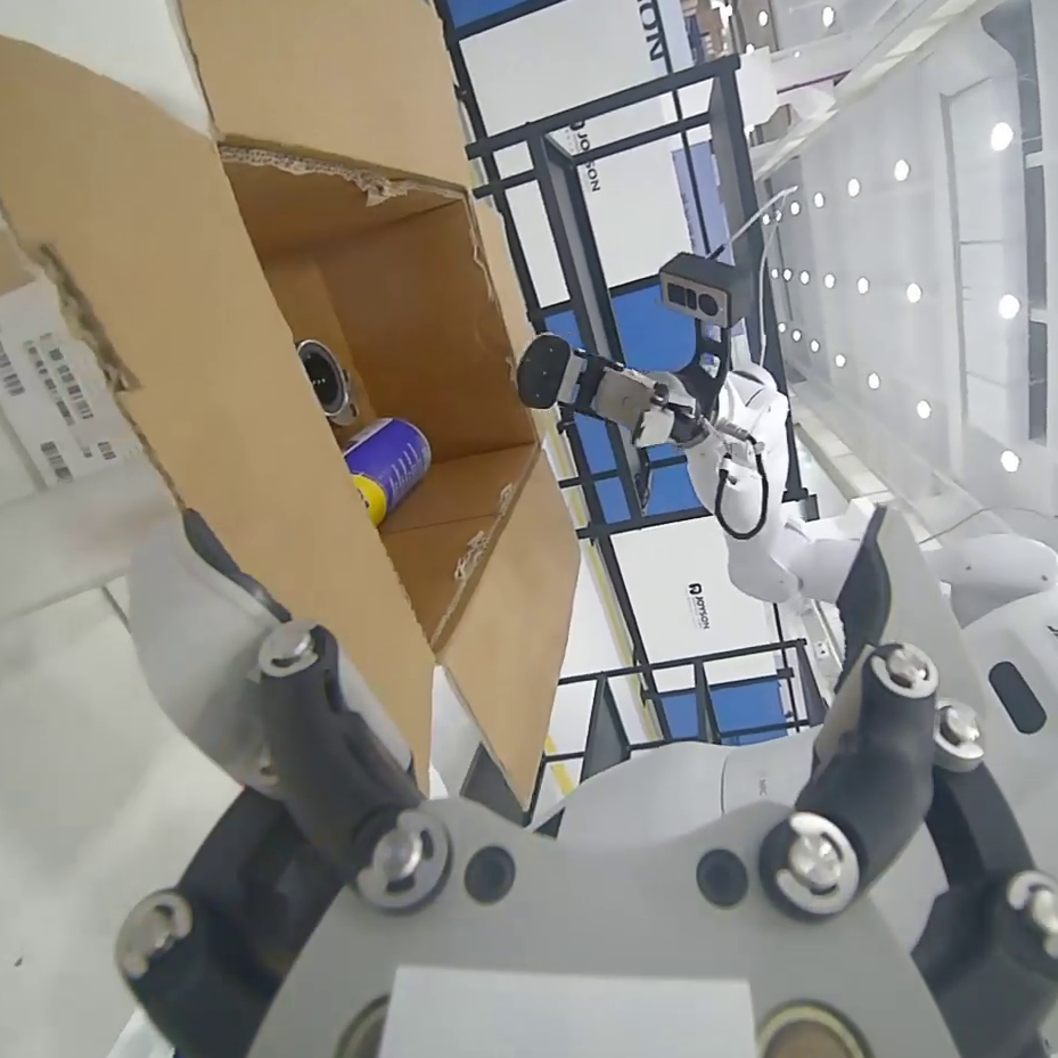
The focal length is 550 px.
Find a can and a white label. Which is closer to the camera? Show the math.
Can: pixel (391, 453), depth ≈ 43.4 cm
White label: pixel (456, 1025), depth ≈ 4.5 cm
Comparison: 4.5 < 43.4
Closer to the camera: white label
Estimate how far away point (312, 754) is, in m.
0.065
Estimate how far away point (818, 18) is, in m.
4.561
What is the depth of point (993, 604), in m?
0.577
